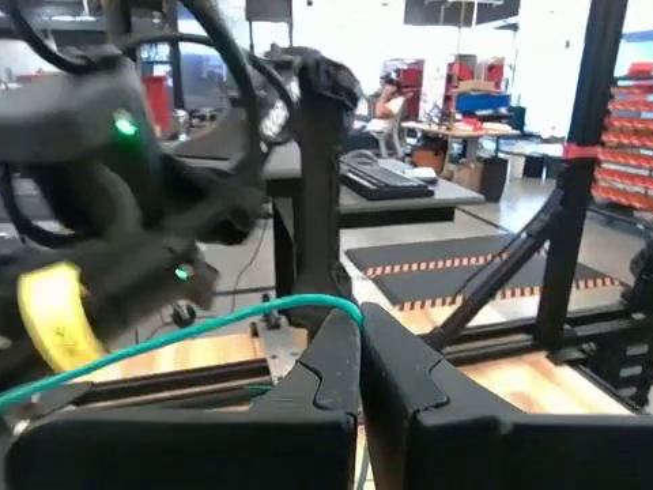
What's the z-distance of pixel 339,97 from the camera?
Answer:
458 mm
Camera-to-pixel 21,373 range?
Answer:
189 mm
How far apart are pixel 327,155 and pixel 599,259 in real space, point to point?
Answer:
3053 mm
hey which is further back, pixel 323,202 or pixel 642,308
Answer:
Pixel 642,308
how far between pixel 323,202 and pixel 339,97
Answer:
117 mm
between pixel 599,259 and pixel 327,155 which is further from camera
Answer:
Pixel 599,259
